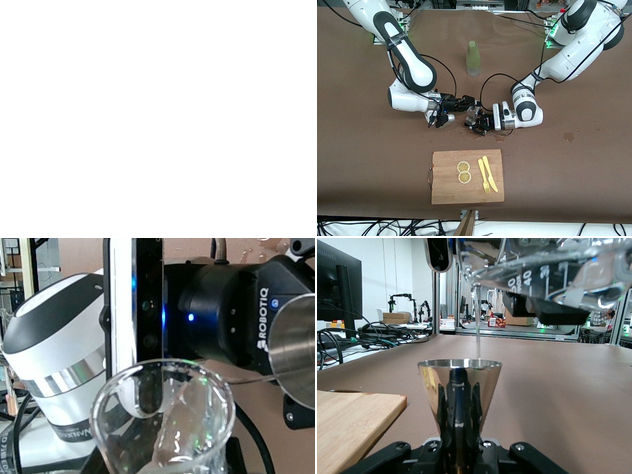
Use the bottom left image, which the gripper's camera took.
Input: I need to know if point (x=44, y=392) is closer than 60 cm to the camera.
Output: Yes
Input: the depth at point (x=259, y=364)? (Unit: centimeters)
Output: Point (x=259, y=364) has a depth from the camera of 21.5 cm.
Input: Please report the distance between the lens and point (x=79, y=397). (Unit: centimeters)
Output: The camera is separated from point (x=79, y=397) by 31.0 cm.
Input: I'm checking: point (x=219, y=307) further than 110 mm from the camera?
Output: Yes
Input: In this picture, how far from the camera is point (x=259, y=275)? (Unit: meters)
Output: Looking through the camera, point (x=259, y=275) is about 0.207 m away.
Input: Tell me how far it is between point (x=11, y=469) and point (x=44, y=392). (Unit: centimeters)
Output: As the crow flies, point (x=11, y=469) to point (x=44, y=392) is 9.7 cm.
